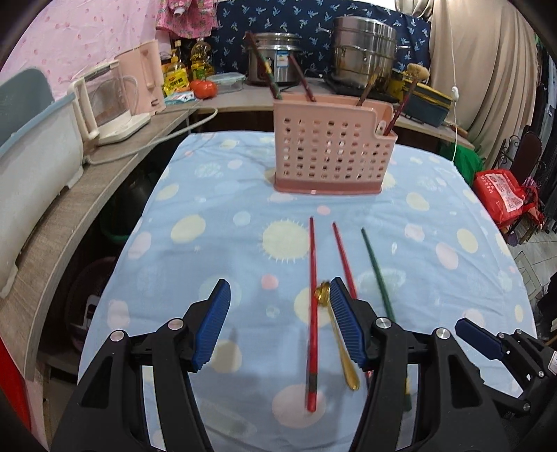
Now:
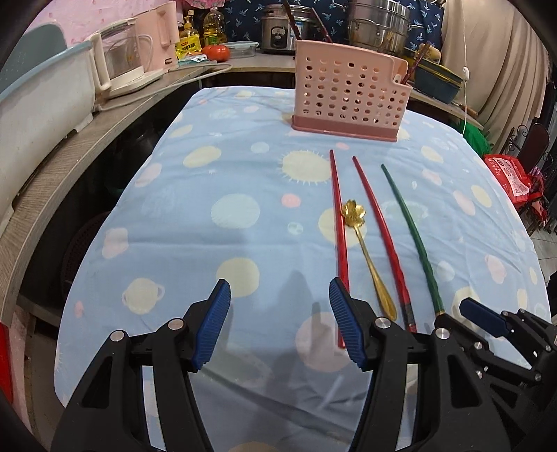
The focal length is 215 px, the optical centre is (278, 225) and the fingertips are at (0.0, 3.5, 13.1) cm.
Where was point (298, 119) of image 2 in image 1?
[280, 181]
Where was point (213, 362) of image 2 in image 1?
[207, 416]
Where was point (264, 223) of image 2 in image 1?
[245, 306]
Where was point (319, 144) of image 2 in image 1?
[300, 210]
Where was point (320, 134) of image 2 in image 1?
[301, 195]
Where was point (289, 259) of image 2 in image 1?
[267, 342]
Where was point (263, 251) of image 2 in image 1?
[244, 334]
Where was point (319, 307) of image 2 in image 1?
[291, 381]
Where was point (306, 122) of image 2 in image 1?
[288, 184]
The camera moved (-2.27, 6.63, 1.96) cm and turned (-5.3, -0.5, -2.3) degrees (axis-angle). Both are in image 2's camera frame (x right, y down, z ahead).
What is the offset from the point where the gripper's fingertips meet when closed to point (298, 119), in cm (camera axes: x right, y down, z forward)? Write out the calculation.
Match in image 1: (280, 181)
Lens distortion: too large to triangulate
Depth ~ 30.5 cm
Right of the camera ~ 3.1 cm
Down from the camera ~ -16.7 cm
From the fingertips = (right, down, depth) - fingertips = (3.1, -16.7, 30.5) - (0.0, 3.5, 13.1) = (3.1, -20.2, 17.4) cm
Between the fingers? no
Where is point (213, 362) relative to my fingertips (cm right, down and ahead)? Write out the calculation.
Match in image 1: (207, 416)
Lens distortion: too large to triangulate
Depth ~ 12.4 cm
Right of the camera ~ -4.6 cm
Down from the camera ~ 9.7 cm
From the fingertips = (right, down, depth) - fingertips = (-4.6, 9.7, 12.4) - (0.0, 3.5, 13.1) = (-4.6, 6.2, -0.7) cm
Between the fingers? no
